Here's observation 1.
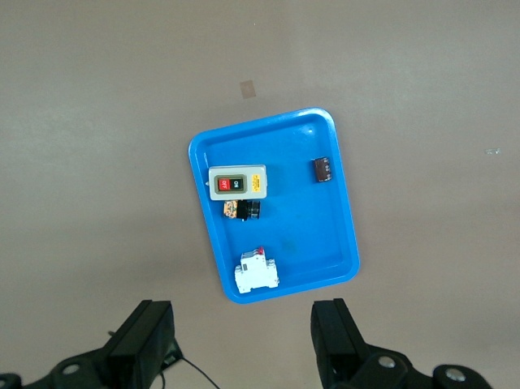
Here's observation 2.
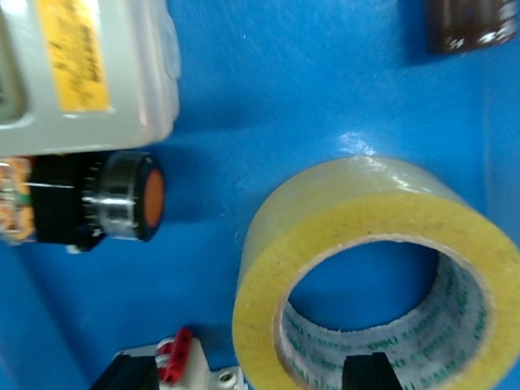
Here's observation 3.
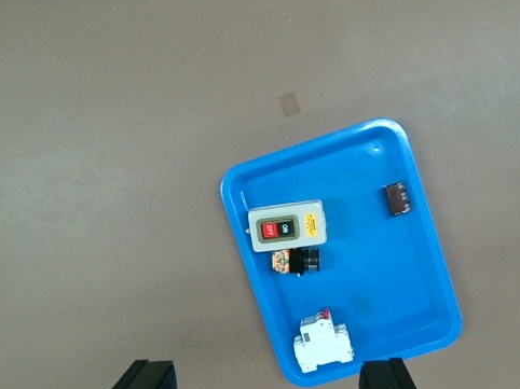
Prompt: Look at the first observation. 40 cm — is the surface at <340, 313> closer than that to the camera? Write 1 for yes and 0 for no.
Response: 1

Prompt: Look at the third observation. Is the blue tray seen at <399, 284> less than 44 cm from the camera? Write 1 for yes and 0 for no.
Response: 0

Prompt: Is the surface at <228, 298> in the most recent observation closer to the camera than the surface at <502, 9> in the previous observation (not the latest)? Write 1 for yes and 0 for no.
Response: 0

